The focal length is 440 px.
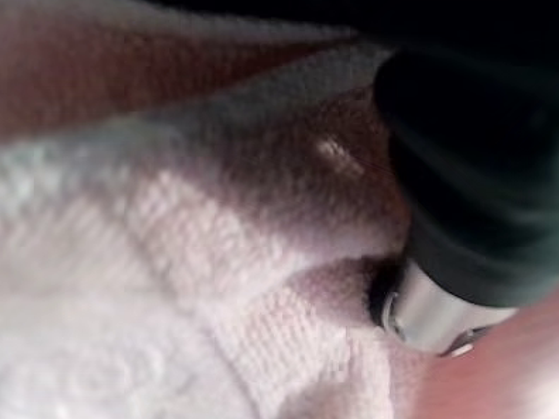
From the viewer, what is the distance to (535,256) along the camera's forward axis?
72 millimetres

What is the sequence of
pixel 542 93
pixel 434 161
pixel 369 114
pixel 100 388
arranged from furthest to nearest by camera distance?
pixel 100 388, pixel 369 114, pixel 434 161, pixel 542 93

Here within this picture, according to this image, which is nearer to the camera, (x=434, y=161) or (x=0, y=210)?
(x=434, y=161)

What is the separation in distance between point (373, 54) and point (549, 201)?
56 millimetres

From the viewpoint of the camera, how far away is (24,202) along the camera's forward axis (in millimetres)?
118

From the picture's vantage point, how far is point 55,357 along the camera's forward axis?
0.13 m

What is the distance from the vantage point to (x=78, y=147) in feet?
0.38

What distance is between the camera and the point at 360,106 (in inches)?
4.06

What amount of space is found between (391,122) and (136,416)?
0.368 feet

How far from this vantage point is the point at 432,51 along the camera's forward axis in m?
0.06

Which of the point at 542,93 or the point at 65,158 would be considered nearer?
the point at 542,93

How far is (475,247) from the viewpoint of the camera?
76mm

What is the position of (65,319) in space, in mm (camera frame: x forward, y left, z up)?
(126, 59, -31)

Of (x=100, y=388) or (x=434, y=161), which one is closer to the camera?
(x=434, y=161)

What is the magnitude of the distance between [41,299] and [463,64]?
11.9 centimetres

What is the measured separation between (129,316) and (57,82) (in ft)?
0.20

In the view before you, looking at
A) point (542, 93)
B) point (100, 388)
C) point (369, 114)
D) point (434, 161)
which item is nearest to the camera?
point (542, 93)

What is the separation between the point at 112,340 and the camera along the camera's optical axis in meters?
0.13

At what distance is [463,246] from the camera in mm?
78

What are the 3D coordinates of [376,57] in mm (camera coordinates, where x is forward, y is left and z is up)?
(103, -22, 34)

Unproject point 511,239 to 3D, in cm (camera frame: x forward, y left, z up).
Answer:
(7.2, -3.9, -0.5)

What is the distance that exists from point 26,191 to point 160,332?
0.161 feet
